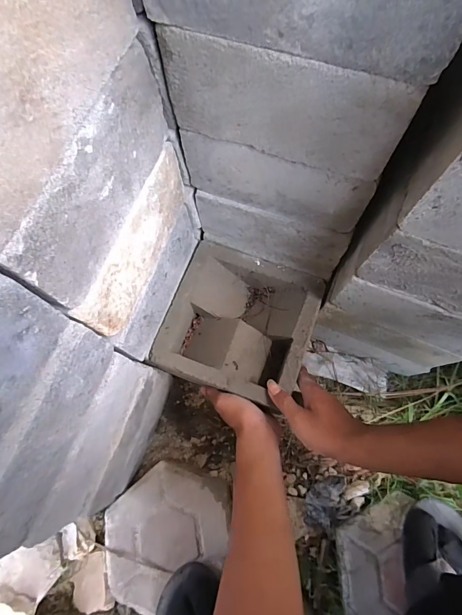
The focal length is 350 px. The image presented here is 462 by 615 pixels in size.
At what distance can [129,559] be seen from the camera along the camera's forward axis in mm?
532

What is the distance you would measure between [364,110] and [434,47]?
0.056m

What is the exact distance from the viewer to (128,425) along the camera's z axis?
0.479 metres

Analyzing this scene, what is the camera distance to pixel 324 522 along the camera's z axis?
551 millimetres

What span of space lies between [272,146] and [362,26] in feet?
0.412

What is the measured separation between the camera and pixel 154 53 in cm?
27.8

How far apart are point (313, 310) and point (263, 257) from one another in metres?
0.108

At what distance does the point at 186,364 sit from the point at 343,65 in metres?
0.368

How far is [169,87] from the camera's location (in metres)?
0.302

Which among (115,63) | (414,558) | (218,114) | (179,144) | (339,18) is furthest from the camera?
(414,558)

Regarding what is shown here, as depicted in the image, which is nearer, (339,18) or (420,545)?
(339,18)

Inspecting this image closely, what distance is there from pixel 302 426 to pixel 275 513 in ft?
0.308

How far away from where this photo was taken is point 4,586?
52.4cm

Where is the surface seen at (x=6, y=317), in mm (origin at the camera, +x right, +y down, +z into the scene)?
(-143, 6, 223)

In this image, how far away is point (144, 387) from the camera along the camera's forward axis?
0.495 m

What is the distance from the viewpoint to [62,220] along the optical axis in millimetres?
241

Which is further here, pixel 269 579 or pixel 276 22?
pixel 269 579

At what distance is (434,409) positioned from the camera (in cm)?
58.6

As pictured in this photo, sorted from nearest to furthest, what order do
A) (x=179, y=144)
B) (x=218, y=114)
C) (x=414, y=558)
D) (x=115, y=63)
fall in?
(x=115, y=63) → (x=218, y=114) → (x=179, y=144) → (x=414, y=558)

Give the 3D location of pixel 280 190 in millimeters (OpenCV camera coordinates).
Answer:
(54, -127, 380)

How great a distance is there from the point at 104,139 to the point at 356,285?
297 millimetres

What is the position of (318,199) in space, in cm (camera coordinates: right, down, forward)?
(9.4, -11.5, 37.3)

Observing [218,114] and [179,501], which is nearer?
[218,114]
